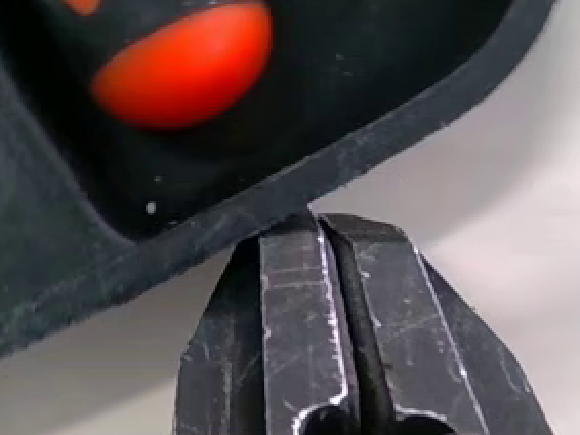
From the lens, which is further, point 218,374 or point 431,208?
point 431,208

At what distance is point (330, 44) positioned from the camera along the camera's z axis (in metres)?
0.103

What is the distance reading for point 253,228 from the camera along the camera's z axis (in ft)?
0.266

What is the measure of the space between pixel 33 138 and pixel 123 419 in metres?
0.038

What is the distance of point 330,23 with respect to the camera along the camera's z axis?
104 millimetres

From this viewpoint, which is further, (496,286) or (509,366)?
(496,286)

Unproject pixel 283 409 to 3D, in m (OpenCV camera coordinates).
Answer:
(0.000, 0.015, 0.064)

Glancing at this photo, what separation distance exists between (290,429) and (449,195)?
57mm

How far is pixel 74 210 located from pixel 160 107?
0.015m

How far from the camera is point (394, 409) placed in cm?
6.5

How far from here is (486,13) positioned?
9.4cm

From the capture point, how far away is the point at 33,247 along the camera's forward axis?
88mm

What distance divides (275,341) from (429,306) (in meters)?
0.015

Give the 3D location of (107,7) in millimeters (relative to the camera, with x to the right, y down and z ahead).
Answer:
(-19, -22, 84)

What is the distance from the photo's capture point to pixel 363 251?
3.45 inches

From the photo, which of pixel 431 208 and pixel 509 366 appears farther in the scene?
pixel 431 208

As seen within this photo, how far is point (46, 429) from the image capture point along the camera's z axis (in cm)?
10.2

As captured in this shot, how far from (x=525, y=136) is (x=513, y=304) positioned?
0.023m

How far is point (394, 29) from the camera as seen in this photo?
0.336 feet

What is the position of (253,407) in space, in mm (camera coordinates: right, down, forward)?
(-3, 15, 66)

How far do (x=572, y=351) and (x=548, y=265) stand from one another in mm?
12
